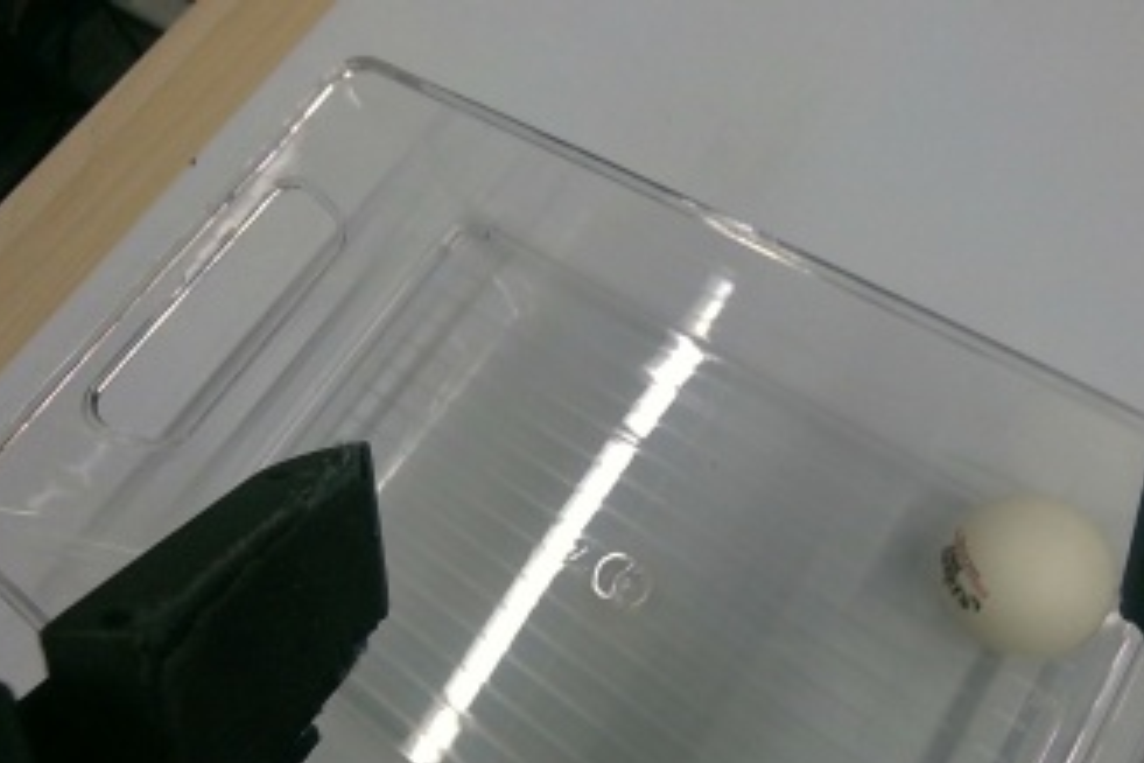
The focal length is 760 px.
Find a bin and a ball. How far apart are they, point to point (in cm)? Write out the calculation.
Bin: pixel (645, 351), depth ≈ 25.5 cm
Ball: pixel (1037, 572), depth ≈ 17.5 cm
Gap in the image plane ≈ 11.1 cm
Depth gap = 25.5 - 17.5 = 8.0 cm
Straight-line distance = √(gap in the image plane² + depth gap²) = √(11.1² + 8.0²) = 13.7 cm
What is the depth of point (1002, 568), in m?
0.178
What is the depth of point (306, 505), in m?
0.070
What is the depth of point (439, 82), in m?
0.308
